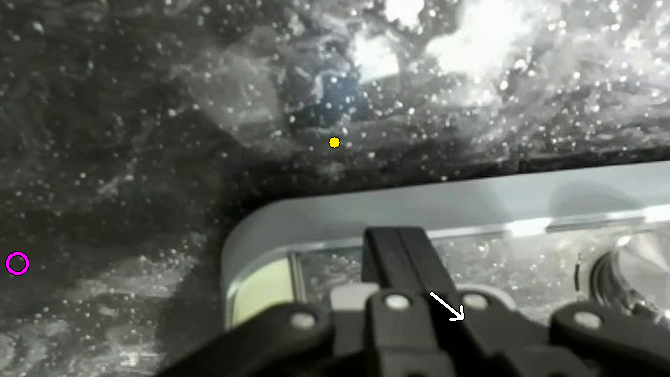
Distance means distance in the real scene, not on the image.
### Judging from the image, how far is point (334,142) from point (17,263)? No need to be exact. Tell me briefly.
They're about 10 centimeters apart.

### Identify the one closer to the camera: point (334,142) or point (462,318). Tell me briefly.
Point (462,318) is nearer.

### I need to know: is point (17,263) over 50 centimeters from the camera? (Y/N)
N

